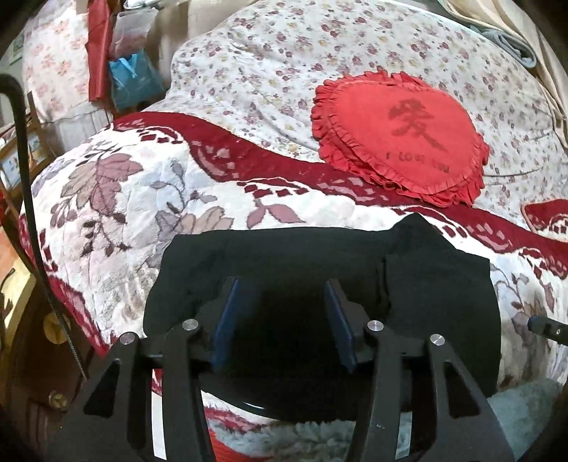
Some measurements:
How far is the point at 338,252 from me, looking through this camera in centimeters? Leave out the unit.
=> 20.4
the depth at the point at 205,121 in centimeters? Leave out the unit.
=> 43.0
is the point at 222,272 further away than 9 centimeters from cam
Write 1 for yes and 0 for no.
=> 1
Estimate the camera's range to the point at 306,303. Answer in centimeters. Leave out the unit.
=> 17.3
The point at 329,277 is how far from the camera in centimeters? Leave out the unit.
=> 18.7
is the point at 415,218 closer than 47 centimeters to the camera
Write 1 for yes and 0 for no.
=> 1
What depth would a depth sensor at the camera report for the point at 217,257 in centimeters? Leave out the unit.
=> 20.4
